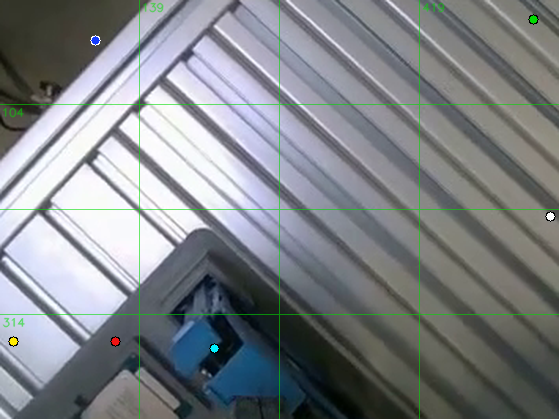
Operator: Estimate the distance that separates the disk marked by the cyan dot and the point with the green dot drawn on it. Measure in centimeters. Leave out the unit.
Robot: 28.8
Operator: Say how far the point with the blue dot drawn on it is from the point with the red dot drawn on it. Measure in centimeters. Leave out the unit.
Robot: 93.8
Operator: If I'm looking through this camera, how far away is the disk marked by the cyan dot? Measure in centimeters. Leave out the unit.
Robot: 19.1
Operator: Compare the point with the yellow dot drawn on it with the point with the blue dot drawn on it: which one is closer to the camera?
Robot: point with the yellow dot drawn on it
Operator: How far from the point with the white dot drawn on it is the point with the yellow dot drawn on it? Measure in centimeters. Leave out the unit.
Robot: 31.4
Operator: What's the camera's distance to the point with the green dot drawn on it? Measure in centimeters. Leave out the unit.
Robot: 37.0
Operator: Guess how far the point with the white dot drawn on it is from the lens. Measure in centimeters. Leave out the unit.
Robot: 37.1
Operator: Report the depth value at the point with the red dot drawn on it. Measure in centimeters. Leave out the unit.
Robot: 34.1
